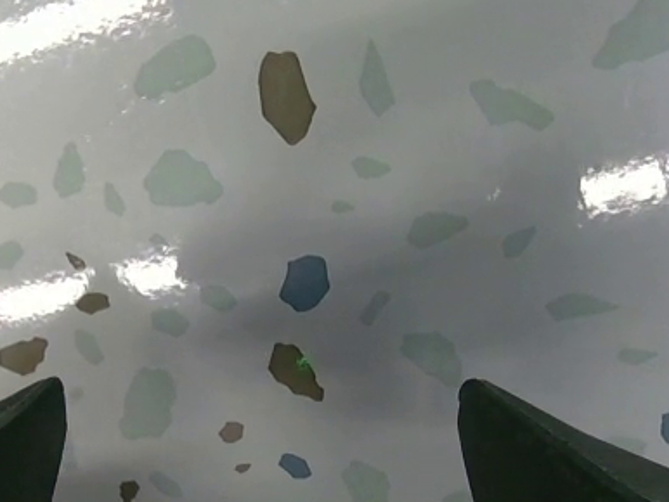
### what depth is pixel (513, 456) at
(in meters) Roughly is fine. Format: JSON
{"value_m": 0.12}

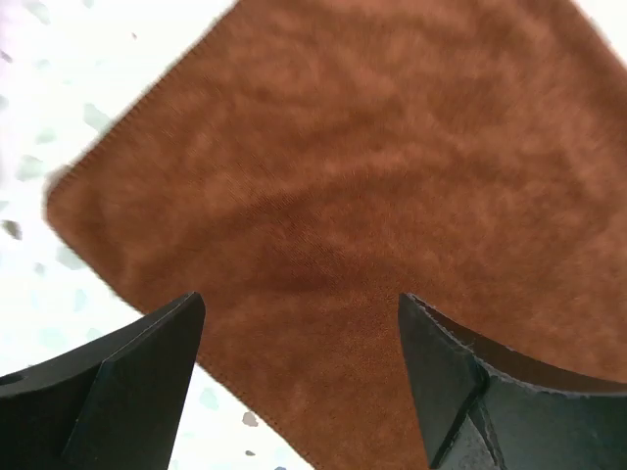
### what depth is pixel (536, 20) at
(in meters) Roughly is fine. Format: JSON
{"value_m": 0.21}

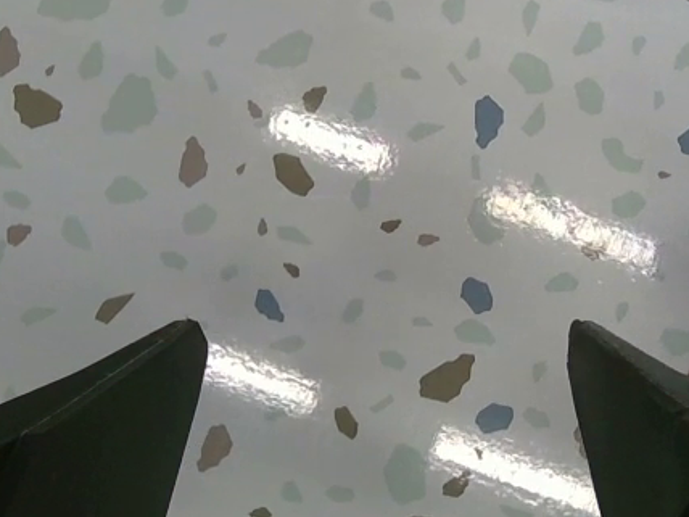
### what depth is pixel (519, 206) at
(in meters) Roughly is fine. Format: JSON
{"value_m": 0.26}

